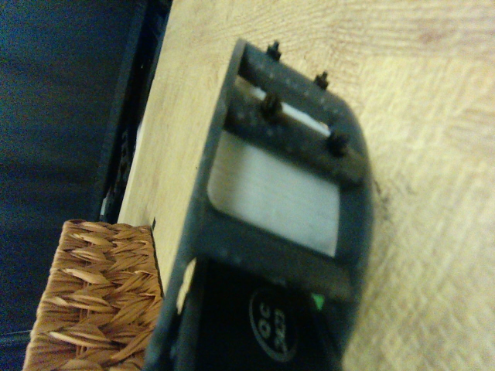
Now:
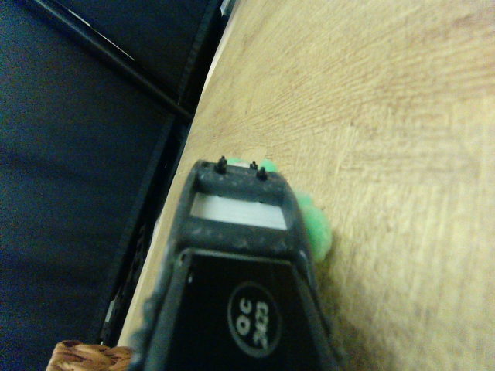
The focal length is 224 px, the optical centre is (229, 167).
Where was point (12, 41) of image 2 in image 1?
out of view
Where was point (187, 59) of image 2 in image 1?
out of view
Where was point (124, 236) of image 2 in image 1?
[107, 138]
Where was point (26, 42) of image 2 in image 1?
out of view
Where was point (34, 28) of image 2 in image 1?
out of view
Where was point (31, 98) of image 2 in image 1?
out of view
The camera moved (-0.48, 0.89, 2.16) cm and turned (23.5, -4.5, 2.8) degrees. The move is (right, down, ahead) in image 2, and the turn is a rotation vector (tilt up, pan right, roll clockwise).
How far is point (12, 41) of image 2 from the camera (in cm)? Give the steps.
Match in image 1: out of view, so can't triangulate
Depth by eye ≈ 43.6 cm
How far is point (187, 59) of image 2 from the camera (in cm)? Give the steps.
Match in image 1: out of view, so can't triangulate
Depth by eye ≈ 61.1 cm
